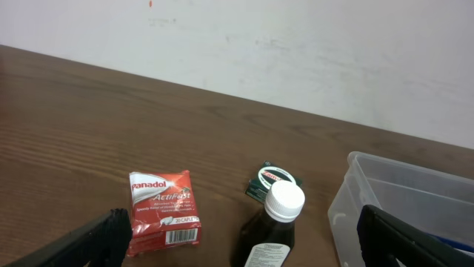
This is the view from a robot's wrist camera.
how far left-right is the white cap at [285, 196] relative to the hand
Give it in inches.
It's 1.5 inches right.
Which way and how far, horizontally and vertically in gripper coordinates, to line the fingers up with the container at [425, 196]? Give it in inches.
Go 10.0 inches right and 5.7 inches down.
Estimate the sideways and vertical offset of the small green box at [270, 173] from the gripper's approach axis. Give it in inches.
You'd move 1.8 inches right and 5.2 inches down.
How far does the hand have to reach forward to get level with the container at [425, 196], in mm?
Around 183 millimeters forward.
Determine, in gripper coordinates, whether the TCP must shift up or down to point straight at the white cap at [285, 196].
Go down.
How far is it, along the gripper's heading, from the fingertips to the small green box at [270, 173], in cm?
Roughly 21.7 centimeters ahead of the tips.
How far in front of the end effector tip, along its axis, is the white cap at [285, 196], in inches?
Roughly 3.2 inches ahead of the tips.
